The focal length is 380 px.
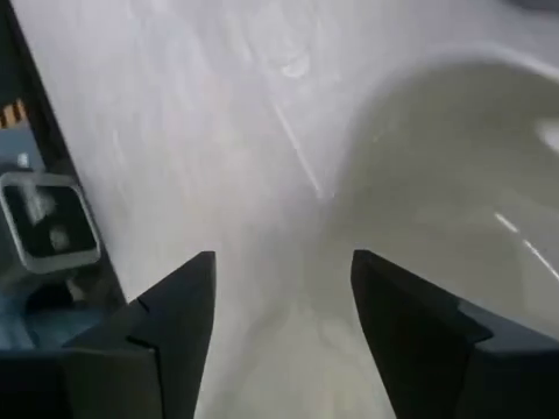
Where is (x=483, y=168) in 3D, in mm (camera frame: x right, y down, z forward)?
(80, -16, 154)

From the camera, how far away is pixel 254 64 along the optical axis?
0.574 ft

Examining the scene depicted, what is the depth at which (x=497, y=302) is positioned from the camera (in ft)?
0.502

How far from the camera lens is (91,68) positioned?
19.6cm

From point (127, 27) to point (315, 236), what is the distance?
5.61 inches

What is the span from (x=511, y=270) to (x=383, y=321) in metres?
0.090

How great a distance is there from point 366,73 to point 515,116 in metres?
0.060

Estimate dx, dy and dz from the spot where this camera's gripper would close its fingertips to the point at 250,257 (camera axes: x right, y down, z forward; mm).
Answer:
(-18, 3, 66)

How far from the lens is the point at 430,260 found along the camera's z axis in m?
0.158

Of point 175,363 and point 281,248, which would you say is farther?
point 281,248

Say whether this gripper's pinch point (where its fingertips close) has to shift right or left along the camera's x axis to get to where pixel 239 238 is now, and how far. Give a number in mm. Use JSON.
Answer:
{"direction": "left", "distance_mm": 23}

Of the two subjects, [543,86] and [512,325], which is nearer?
[512,325]

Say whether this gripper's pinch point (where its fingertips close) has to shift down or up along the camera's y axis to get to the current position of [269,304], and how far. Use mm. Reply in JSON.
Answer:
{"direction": "down", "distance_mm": 24}

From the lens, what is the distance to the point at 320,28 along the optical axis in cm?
16.8

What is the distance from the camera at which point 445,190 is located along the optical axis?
0.157m

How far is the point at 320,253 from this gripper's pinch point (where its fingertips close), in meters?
0.060

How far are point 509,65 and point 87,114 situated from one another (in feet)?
0.643

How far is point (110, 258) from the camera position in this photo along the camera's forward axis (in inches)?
7.56

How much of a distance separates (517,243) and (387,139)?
6.5 cm

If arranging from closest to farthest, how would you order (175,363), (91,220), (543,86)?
(175,363), (543,86), (91,220)

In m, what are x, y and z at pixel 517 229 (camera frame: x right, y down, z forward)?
(0.092, 0.008, 0.151)

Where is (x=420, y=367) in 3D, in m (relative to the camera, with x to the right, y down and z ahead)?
(0.028, 0.031, 0.076)

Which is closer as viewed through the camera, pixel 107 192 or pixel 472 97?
pixel 472 97

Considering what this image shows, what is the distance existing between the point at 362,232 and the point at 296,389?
0.076 meters

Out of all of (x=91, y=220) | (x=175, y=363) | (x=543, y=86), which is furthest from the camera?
(x=91, y=220)

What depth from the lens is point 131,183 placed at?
190 mm

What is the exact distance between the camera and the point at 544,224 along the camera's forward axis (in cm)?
14.9
